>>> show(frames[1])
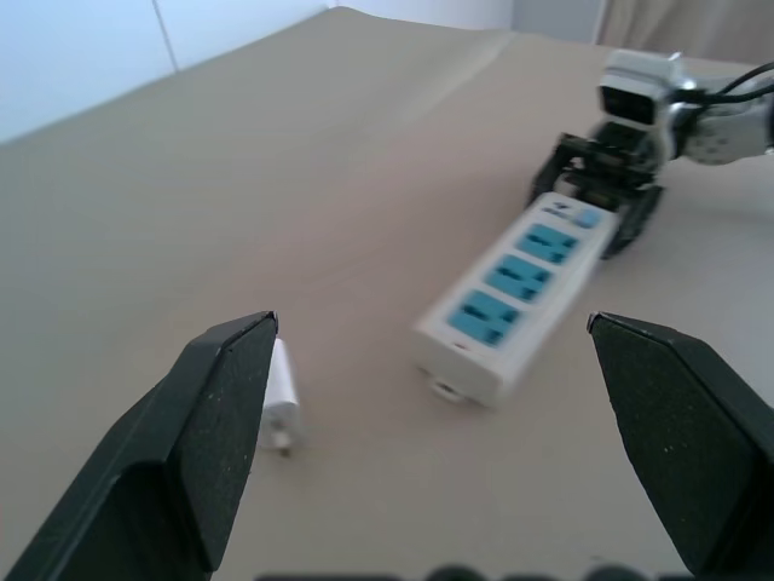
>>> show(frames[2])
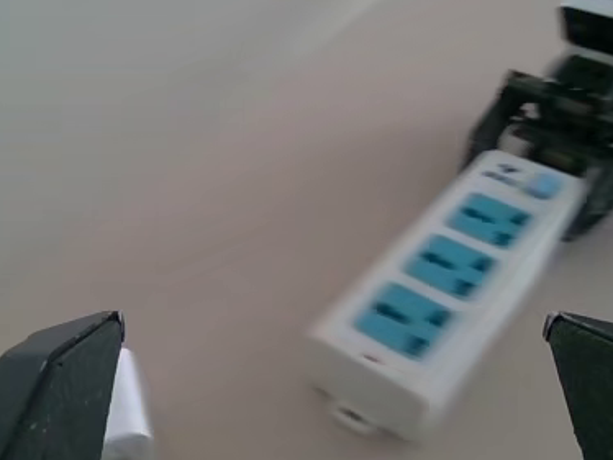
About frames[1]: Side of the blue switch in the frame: right.
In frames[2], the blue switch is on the right.
